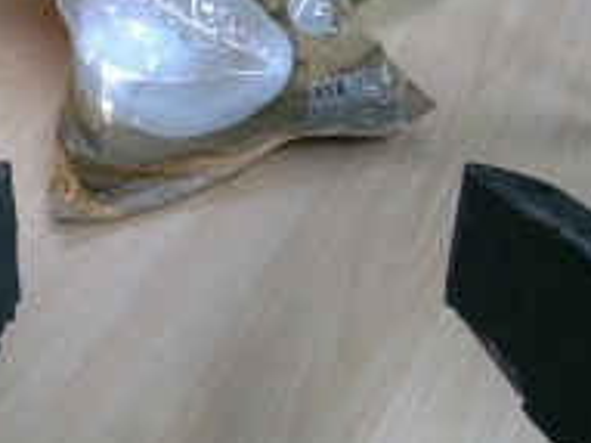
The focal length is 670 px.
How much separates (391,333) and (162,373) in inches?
2.89

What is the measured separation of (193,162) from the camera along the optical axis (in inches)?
9.34

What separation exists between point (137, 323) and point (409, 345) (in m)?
0.085

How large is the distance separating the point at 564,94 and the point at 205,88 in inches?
6.92

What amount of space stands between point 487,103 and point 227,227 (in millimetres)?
139

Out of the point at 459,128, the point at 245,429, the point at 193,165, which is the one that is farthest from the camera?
the point at 459,128

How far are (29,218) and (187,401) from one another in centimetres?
8.3

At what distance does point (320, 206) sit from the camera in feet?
0.818

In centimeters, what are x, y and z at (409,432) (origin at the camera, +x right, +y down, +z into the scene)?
(3.1, 5.9, 20.3)

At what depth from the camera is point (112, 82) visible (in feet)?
0.711

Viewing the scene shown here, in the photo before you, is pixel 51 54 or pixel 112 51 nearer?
pixel 112 51

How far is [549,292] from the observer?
8.7cm

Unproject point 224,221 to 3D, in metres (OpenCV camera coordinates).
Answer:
(-0.025, 0.000, 0.236)

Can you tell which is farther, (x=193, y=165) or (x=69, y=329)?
(x=193, y=165)

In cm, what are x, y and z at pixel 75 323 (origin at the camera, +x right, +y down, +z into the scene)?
(-6.7, 3.1, 19.9)

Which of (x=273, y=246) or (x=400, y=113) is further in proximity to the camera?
(x=400, y=113)

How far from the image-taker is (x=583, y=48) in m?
0.350

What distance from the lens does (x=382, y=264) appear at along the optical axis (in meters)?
0.239

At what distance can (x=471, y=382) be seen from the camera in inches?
8.58

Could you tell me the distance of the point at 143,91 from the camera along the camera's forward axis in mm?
222

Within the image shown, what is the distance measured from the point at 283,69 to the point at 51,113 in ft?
0.302

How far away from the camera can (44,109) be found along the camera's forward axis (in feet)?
0.825

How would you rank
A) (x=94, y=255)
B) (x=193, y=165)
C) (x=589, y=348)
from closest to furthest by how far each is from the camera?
(x=589, y=348), (x=94, y=255), (x=193, y=165)
